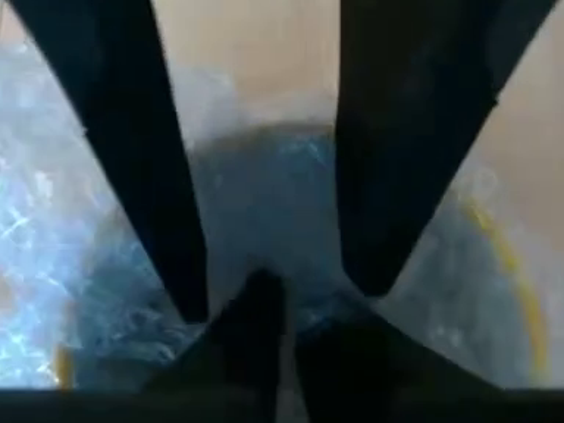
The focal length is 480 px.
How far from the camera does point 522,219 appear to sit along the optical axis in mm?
208

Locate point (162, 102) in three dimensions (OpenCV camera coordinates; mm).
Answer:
(-16, -14, 61)

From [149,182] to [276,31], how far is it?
0.541 ft

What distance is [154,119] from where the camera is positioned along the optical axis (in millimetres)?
62

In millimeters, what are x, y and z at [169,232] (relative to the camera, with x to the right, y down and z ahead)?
(-17, 3, 71)

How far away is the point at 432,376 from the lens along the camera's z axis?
0.203 feet

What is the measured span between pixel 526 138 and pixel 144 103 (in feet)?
0.65

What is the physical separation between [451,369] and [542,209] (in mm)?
171

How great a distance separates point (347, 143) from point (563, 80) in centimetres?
17.5

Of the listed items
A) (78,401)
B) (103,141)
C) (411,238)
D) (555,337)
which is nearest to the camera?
(78,401)

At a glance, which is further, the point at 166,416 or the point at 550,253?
the point at 550,253

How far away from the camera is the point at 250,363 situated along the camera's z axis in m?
0.06

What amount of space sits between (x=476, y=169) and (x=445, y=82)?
152 millimetres

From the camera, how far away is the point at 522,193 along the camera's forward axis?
0.21 metres

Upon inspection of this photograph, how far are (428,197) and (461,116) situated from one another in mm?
15

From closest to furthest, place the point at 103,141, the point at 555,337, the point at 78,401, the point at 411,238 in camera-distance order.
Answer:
the point at 78,401, the point at 103,141, the point at 411,238, the point at 555,337

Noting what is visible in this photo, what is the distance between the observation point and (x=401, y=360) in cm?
6.5

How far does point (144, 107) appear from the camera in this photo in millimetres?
60

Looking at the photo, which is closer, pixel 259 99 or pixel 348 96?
pixel 348 96

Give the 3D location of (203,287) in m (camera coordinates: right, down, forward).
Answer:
(-0.014, 0.013, 0.081)

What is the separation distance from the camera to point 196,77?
20.4 centimetres

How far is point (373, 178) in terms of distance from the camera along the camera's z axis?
8.2 cm

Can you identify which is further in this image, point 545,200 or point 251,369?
point 545,200
